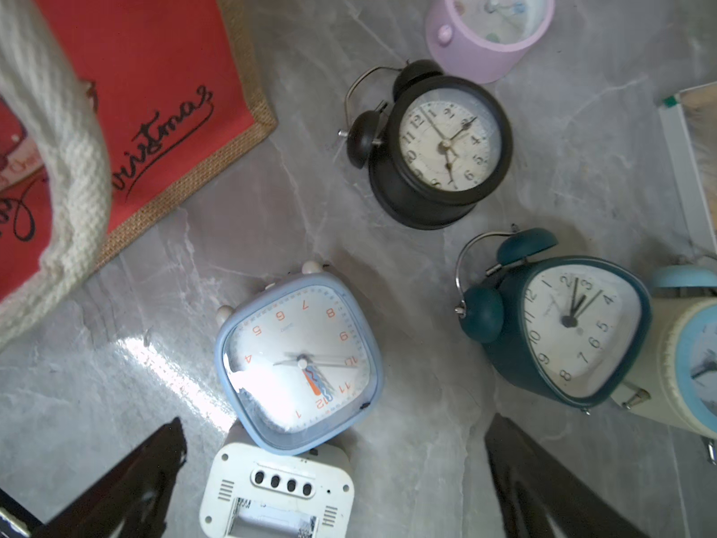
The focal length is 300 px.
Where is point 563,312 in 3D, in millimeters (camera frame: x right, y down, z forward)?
(128, 26, 206)

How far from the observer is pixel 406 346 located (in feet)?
0.76

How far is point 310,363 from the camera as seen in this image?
186mm

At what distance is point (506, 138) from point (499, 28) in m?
0.10

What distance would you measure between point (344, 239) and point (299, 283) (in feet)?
0.22

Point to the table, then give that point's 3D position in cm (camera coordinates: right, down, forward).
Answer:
[308,233], at (-3.8, -2.5, 22.5)

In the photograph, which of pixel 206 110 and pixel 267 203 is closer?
pixel 206 110

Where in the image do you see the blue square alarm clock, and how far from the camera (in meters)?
[300,363], 0.182 meters

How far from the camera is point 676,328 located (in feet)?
0.69

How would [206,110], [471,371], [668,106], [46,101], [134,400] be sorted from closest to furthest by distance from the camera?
[46,101] → [206,110] → [134,400] → [471,371] → [668,106]

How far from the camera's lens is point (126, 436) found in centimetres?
19.2

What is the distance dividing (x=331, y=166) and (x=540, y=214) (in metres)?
0.17

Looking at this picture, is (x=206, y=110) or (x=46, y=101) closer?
(x=46, y=101)

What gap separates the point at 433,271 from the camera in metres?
0.24

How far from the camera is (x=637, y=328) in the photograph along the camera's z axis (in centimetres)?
20.2

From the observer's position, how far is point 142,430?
0.637 feet

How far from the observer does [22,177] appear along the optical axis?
128 mm

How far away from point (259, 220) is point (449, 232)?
0.481 feet

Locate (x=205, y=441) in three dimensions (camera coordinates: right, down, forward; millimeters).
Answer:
(-108, 113, 201)
